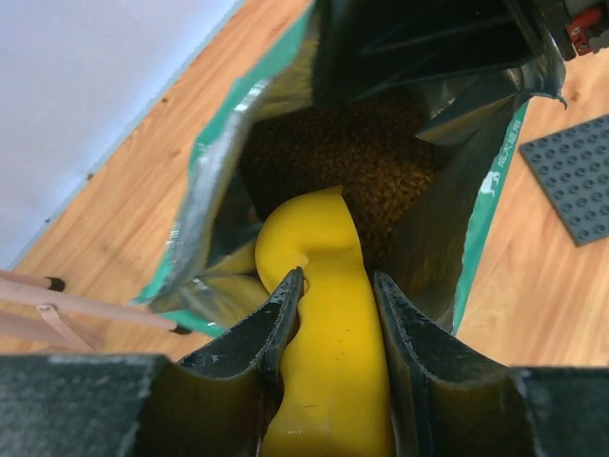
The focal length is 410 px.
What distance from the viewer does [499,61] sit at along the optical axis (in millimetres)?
120

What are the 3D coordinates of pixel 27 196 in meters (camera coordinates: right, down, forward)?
(-0.357, -0.041, 0.564)

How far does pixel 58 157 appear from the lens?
0.576m

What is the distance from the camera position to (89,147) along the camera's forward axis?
23.76 inches

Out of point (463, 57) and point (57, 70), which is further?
point (57, 70)

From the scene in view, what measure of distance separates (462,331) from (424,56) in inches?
12.59

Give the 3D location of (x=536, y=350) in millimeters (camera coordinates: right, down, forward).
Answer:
(214, 113, 359)

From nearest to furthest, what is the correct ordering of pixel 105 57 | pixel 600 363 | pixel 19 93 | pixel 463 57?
1. pixel 463 57
2. pixel 600 363
3. pixel 19 93
4. pixel 105 57

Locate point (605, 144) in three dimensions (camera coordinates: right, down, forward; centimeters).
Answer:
(32.5, -9.1, 41.2)

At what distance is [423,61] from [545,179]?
1.178 ft

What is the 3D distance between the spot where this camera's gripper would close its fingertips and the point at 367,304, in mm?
40

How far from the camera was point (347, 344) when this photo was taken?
85 millimetres

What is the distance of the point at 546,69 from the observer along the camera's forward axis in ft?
0.378

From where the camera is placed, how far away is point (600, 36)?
9.3 cm

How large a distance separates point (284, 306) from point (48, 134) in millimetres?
567

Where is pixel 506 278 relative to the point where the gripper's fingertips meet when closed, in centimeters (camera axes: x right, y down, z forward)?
(18.9, 3.1, 24.3)

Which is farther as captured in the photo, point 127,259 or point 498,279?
point 127,259

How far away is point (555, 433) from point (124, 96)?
67.8 cm

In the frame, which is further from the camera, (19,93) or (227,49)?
(227,49)

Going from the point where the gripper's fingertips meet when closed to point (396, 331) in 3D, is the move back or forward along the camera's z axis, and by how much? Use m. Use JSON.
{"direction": "back", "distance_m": 0.059}

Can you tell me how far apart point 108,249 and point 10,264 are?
15.1 centimetres

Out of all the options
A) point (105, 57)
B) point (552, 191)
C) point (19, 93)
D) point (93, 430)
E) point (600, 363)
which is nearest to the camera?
point (93, 430)

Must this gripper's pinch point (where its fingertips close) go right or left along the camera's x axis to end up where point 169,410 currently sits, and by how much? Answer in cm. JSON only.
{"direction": "left", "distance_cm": 2.4}

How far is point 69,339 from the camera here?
15.91 inches

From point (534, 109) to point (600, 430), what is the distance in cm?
52.3

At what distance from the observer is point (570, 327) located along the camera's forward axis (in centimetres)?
35.9

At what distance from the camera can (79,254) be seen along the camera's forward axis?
1.779 ft
